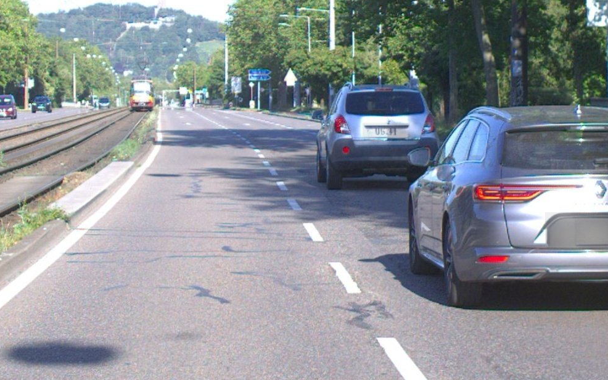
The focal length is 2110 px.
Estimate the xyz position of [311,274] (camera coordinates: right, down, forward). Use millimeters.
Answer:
(60, 712, 18046)

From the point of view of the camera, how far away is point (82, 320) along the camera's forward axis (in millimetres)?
14129

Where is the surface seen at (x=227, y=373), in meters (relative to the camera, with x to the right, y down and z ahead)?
(-0.42, 1.00, 11.64)

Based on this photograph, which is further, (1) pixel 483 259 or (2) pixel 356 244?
(2) pixel 356 244

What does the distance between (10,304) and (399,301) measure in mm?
2885

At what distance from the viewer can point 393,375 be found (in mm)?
11565

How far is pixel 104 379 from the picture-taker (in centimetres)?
1129

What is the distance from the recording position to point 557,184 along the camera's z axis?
13.7 m

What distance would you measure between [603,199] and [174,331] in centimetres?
289

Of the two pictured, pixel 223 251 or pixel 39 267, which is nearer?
pixel 39 267

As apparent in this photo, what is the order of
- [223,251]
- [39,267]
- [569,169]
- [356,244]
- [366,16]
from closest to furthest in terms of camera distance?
[569,169], [39,267], [223,251], [356,244], [366,16]

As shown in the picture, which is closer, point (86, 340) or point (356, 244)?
point (86, 340)

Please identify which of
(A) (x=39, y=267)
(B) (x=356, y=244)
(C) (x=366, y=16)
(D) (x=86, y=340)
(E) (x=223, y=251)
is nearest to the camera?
(D) (x=86, y=340)

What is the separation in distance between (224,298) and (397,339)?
2.84 metres

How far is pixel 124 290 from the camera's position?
16.4 m

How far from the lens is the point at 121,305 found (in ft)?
49.8

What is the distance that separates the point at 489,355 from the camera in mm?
12617

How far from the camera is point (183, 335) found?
43.9 ft

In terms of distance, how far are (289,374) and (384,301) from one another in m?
4.05

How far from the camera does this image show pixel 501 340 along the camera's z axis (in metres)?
13.4

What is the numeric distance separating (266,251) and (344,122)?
15.6 m

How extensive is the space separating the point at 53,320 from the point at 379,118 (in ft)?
62.8

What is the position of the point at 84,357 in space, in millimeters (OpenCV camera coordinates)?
(-1267, 958, 12177)
